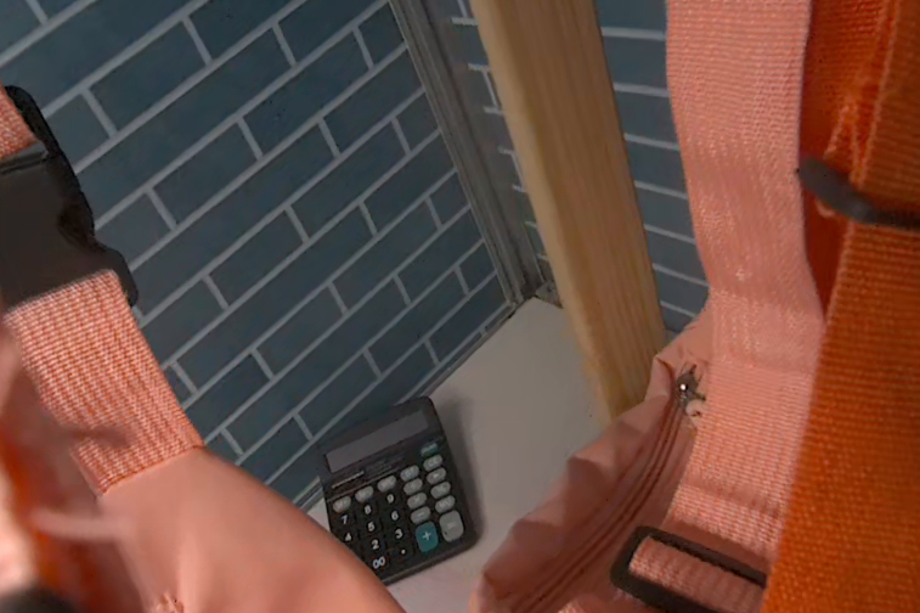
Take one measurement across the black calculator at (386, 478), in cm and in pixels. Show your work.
Real span ~ 13.9 cm
Edges: (364, 423), (422, 569)
Span in pixels = sqrt((422 - 364)**2 + (569 - 423)**2) = 157 px
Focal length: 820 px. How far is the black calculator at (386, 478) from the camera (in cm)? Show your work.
Depth = focal length * real span / span in pixels = 820 * 13.9 / 157 = 72.6 cm
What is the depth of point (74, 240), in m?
0.187
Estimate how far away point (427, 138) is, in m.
0.757
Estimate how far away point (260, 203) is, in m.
0.691
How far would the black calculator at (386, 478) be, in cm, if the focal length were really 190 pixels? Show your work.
Depth = focal length * real span / span in pixels = 190 * 13.9 / 157 = 16.8 cm
